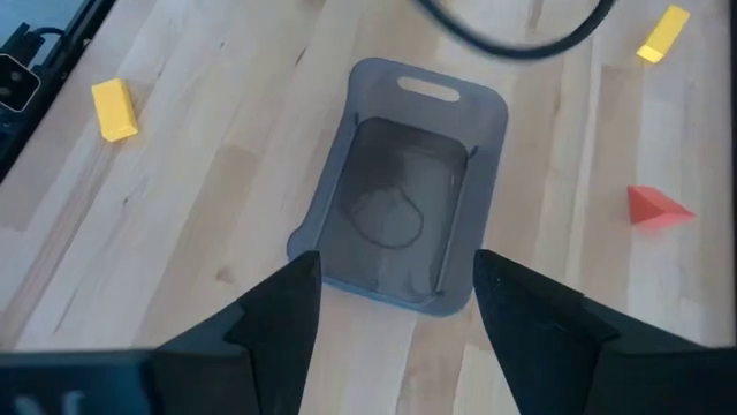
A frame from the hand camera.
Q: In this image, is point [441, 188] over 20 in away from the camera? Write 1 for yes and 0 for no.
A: 0
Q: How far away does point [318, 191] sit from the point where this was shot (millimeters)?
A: Around 346 mm
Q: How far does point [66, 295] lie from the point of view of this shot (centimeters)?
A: Around 33.7 cm
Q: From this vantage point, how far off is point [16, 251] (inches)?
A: Around 13.8 in
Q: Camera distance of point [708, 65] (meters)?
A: Around 0.430 m
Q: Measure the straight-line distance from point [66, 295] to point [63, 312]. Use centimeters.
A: Around 1.5 cm
